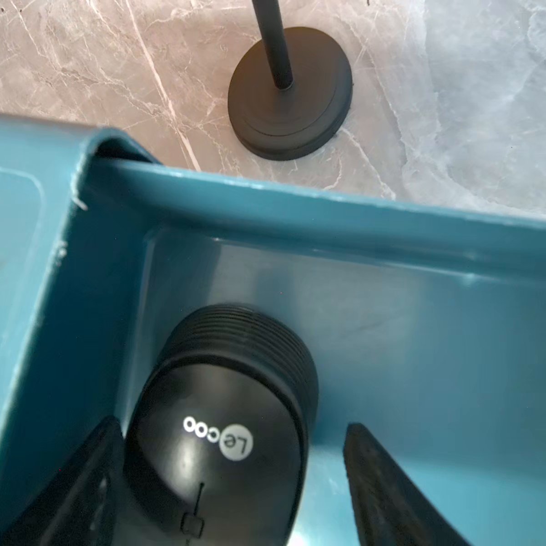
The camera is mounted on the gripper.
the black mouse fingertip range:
23 mm
